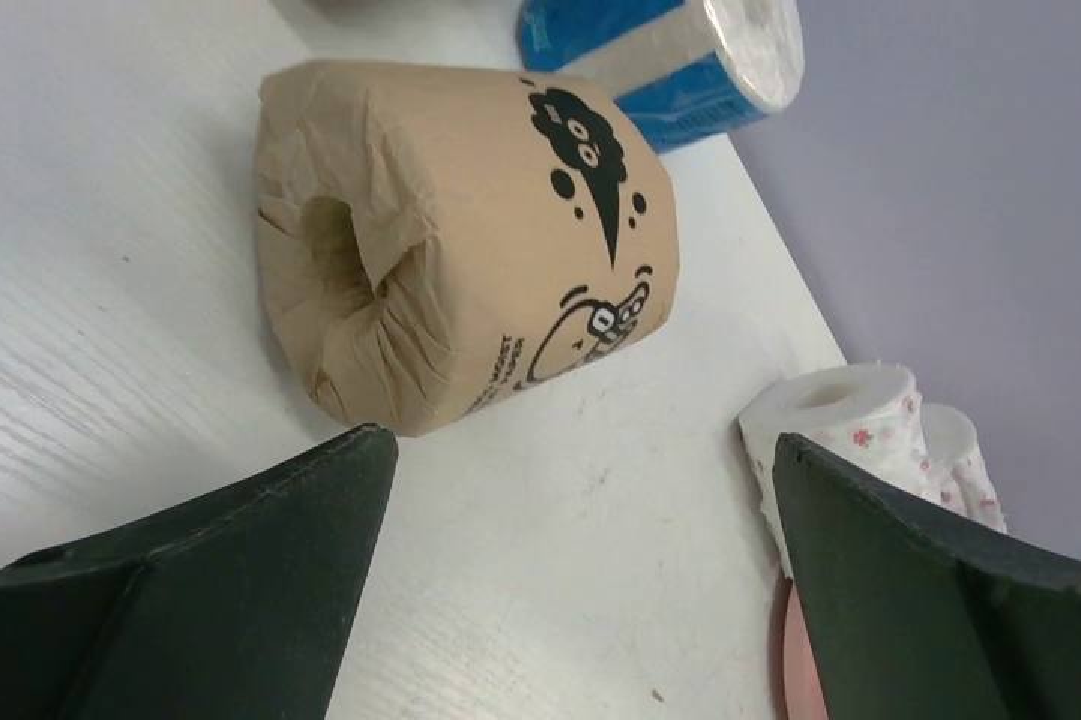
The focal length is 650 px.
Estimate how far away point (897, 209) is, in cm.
47.8
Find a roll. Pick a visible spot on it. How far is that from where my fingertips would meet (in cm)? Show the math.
Where the fingertips would meet: at (580, 442), depth ≈ 14.9 cm
Roll: at (467, 210), depth ≈ 16.4 cm
Ahead = object depth - fingertip depth = 16.4 - 14.9 = 1.5 cm
Right of the fingertips ≈ -2.9 cm
Down from the fingertips ≈ -5.7 cm
Distance = √(ahead² + right² + down²) = √(1.5² + (-2.9)² + (-5.7)²) = 6.6 cm
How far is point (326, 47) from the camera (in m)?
0.249
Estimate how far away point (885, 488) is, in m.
0.102
